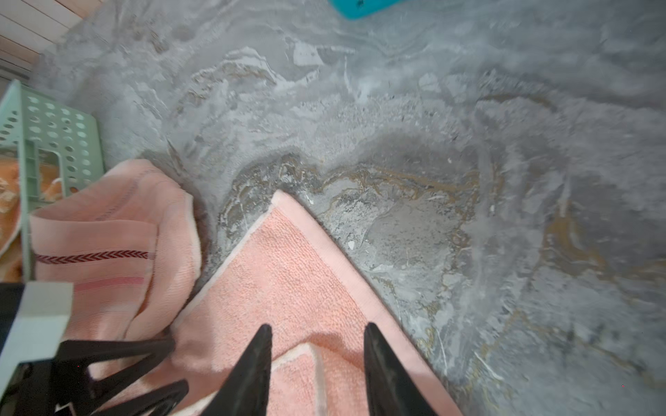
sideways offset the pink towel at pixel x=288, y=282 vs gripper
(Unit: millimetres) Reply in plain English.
The left-right offset of the pink towel at pixel x=288, y=282 with respect to the end effector is 23 mm to the left.
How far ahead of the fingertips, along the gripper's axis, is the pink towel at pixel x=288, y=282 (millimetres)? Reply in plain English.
The approach-axis offset between the TCP and the pink towel at pixel x=288, y=282 is 85 mm.
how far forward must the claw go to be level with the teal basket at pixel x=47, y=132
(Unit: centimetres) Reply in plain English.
In the gripper's forward direction, the gap from the tips to the teal basket at pixel x=47, y=132 measures 24.0 cm.
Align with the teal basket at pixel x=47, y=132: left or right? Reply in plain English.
Relative to the end effector, the teal basket at pixel x=47, y=132 falls on the left.
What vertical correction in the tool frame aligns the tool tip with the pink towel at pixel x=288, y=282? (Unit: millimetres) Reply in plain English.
In the end effector's frame, the vertical correction needed to align with the pink towel at pixel x=288, y=282 is 55 mm down.
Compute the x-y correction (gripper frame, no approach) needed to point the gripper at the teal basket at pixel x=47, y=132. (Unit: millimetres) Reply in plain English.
The sideways and vertical offset from the gripper's axis to the teal basket at pixel x=47, y=132 is 336 mm to the left and 32 mm up.
